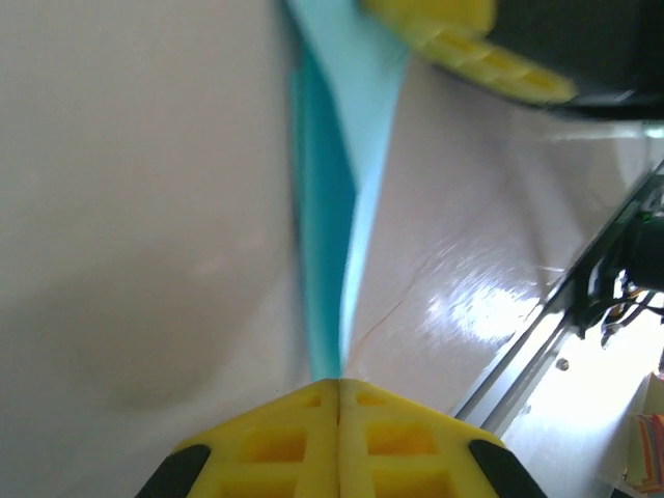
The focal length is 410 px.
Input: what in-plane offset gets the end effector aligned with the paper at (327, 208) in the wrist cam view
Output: Left 0.3 cm, up 3.3 cm.
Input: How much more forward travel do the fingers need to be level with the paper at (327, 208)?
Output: Around 3.9 cm.
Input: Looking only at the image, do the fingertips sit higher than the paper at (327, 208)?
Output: No.
